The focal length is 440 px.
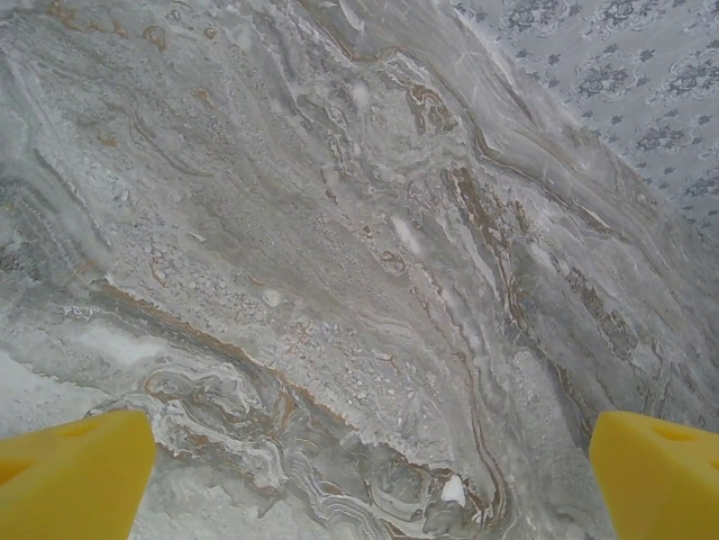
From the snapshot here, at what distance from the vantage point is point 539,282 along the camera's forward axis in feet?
1.293

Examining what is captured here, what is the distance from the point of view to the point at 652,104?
485mm

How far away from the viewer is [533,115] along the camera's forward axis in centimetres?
45.0

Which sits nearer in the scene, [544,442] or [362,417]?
[362,417]

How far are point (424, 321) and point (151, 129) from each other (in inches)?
8.26

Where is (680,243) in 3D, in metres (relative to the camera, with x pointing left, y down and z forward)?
(-0.408, -0.035, 0.564)

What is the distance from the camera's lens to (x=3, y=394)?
186 millimetres

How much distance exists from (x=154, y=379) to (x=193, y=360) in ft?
0.067

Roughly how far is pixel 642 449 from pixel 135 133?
260 mm

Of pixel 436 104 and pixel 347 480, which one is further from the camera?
pixel 436 104

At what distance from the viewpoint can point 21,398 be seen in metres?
0.189

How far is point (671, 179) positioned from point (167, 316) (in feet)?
2.062

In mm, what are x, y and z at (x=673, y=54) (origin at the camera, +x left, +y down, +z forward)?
(-305, -214, 432)

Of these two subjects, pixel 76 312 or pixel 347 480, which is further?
pixel 347 480

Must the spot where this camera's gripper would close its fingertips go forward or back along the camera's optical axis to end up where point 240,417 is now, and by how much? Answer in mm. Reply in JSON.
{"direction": "forward", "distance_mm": 142}

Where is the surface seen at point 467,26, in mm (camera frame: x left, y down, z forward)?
(-100, -237, 424)

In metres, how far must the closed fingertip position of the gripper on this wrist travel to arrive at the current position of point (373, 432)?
0.193

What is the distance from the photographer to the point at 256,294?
0.835ft

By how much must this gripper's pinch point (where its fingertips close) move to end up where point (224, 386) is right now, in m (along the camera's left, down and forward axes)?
(0.076, 0.026, 0.141)

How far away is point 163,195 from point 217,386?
4.22 inches

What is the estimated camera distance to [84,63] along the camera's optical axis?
0.232 meters

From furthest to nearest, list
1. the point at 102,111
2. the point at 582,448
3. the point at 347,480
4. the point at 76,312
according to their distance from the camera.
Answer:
the point at 582,448 → the point at 347,480 → the point at 102,111 → the point at 76,312

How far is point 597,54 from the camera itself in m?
0.451

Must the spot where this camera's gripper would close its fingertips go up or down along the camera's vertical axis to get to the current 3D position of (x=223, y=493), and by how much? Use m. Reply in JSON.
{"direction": "down", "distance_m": 0.078}

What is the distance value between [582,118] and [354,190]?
34.6 cm

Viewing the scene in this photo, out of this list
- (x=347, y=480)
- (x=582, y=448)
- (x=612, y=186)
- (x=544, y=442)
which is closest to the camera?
(x=347, y=480)

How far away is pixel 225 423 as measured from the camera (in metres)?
0.230
